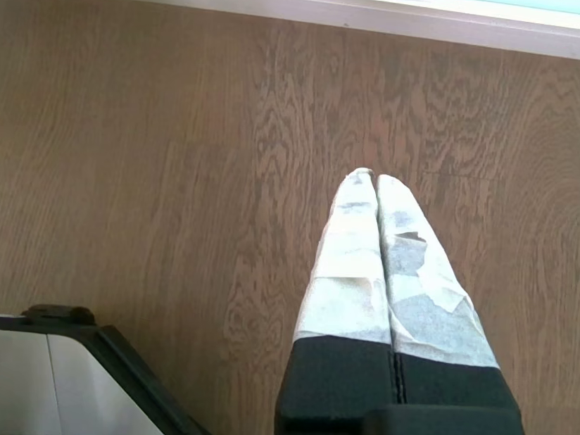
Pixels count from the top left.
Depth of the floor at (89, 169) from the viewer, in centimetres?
71.6 centimetres from the camera.
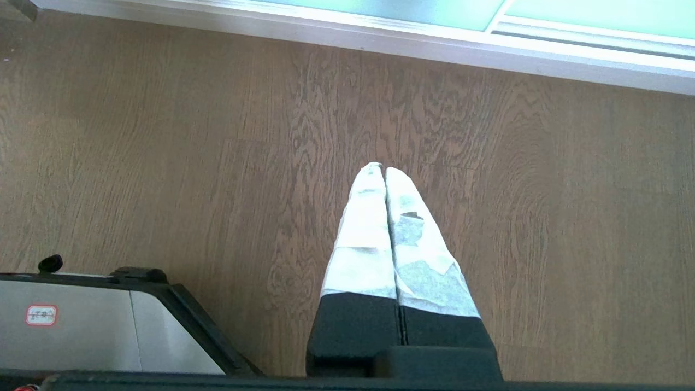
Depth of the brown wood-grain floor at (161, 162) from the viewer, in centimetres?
68.6 centimetres from the camera.
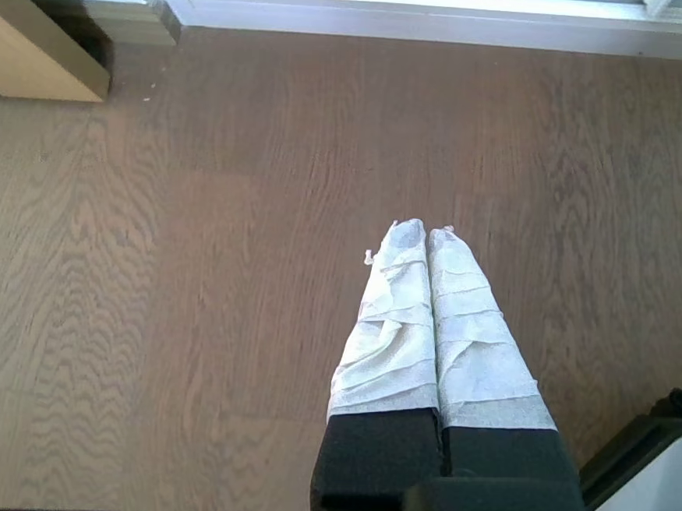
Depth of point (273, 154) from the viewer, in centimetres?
73.4 centimetres from the camera.
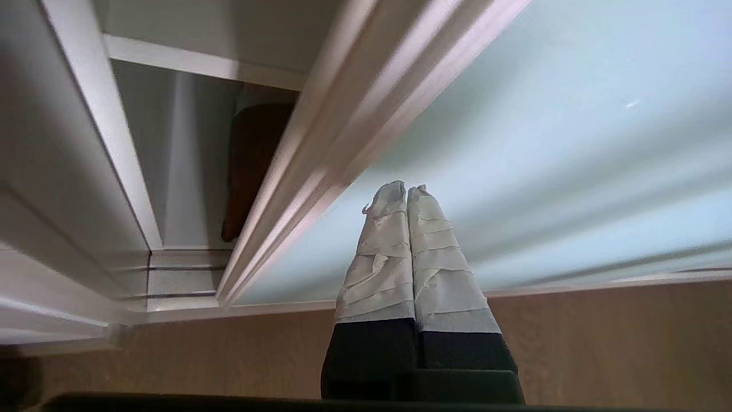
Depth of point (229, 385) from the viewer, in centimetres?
62.7 centimetres from the camera.
